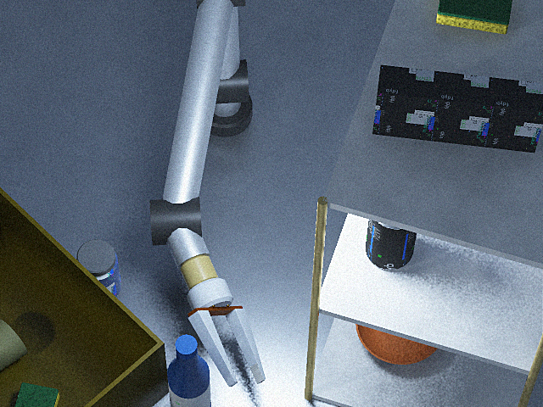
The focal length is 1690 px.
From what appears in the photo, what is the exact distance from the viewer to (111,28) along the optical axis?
286.4 cm

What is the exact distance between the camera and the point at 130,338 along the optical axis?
8.129 ft

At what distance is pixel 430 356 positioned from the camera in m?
2.55

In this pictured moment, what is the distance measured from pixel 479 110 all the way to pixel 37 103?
101.2 centimetres

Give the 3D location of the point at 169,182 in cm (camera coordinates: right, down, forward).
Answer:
(-15.2, -3.1, 251.4)

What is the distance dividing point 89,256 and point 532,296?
0.67m

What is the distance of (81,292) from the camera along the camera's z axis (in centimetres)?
251.8

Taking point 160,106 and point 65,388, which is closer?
point 65,388

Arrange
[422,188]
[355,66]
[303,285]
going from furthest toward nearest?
[355,66] → [303,285] → [422,188]

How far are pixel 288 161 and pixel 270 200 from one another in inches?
3.10

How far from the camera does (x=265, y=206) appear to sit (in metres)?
2.69

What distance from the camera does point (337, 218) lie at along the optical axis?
268.3 cm

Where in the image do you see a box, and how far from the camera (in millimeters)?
(458,108), 2000 millimeters

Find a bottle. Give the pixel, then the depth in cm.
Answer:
[188,376], 235.9 cm

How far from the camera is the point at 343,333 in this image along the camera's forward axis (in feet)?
8.42

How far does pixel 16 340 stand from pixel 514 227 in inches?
33.30

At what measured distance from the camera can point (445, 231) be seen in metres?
2.00

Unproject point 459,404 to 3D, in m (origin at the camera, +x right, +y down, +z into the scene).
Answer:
(0.279, 0.299, 2.511)

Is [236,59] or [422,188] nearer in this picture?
[422,188]
